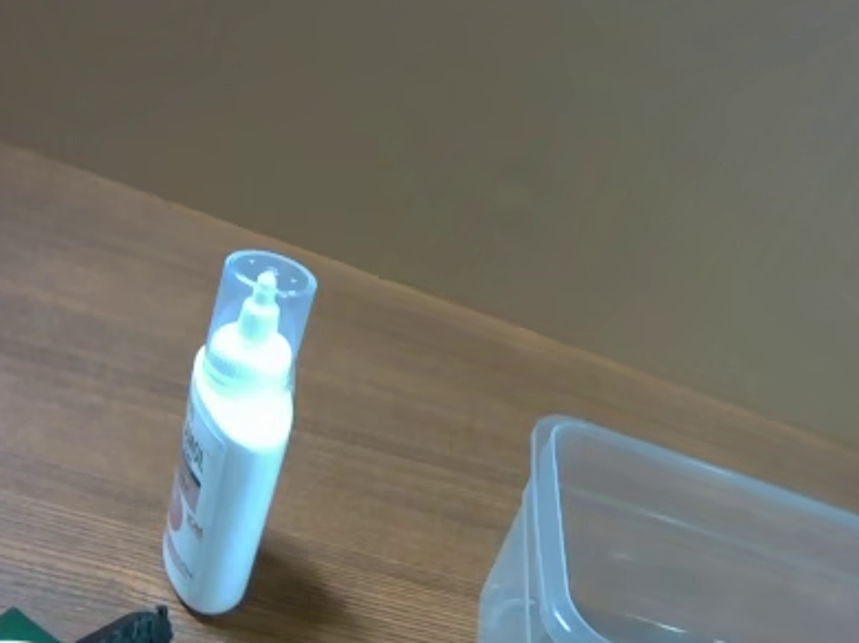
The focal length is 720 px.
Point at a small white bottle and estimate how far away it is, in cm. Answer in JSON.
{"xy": [238, 423], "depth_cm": 23.5}
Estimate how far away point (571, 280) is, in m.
0.61
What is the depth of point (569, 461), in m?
0.31
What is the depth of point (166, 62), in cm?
51.2
